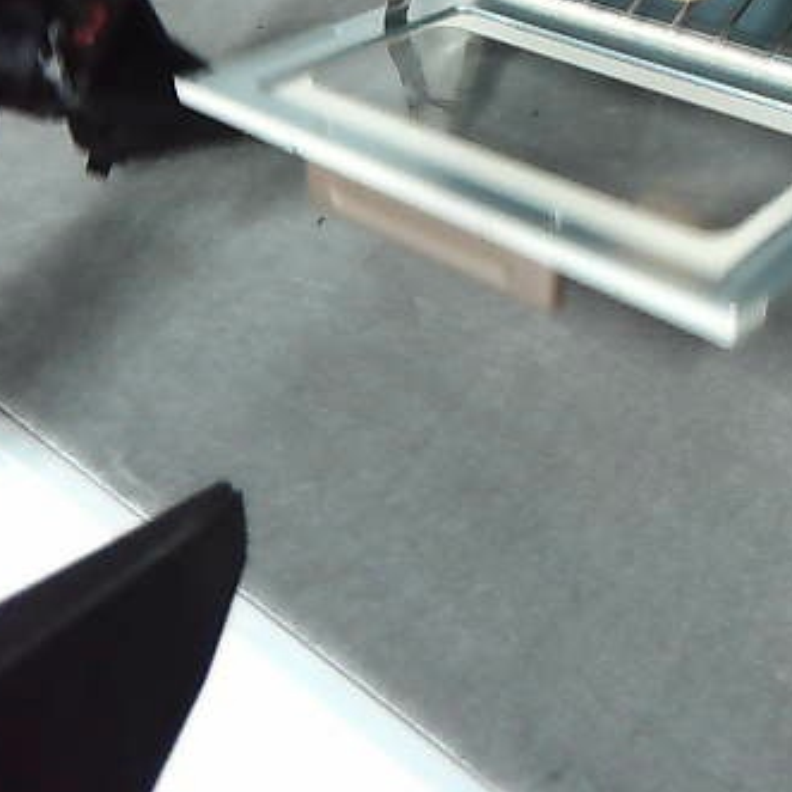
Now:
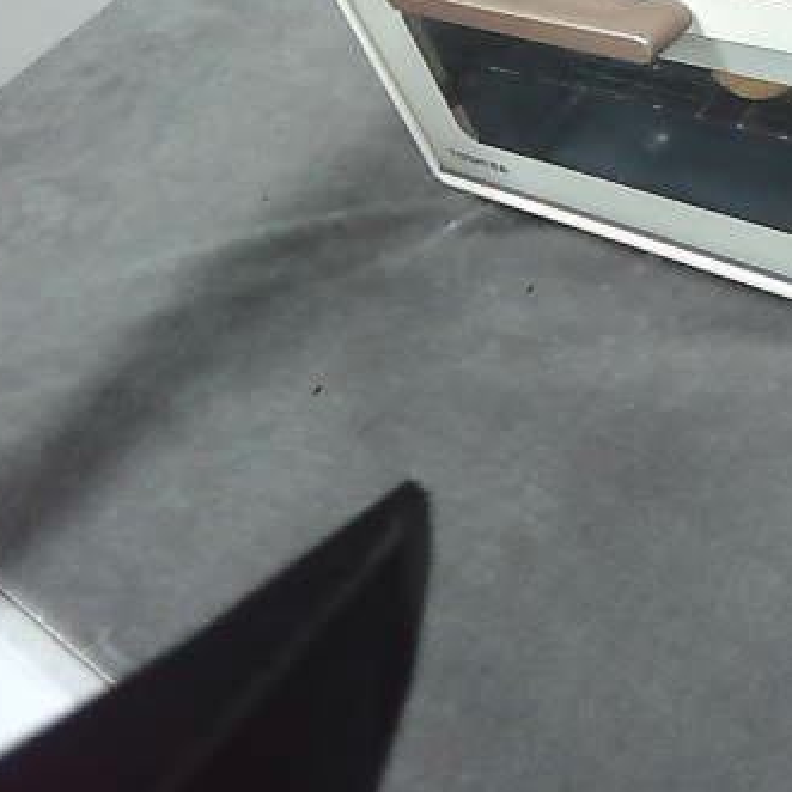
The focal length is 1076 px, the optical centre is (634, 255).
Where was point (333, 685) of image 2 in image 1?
on the gripper
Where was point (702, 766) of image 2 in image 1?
[709, 577]
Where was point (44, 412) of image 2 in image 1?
[46, 244]
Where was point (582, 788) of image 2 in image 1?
[592, 597]
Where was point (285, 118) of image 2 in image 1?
out of view
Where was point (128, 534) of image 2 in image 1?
[137, 362]
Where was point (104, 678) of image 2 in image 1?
[120, 498]
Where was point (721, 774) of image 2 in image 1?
[728, 584]
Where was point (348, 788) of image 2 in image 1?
on the gripper
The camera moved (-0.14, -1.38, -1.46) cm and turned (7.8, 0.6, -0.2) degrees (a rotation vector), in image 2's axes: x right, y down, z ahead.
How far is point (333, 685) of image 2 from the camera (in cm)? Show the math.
Match in image 1: it moves with the camera, so can't triangulate
Estimated depth ≈ 9.3 cm
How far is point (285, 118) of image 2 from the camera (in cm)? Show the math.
Match in image 1: out of view, so can't triangulate
Estimated depth ≈ 73.7 cm
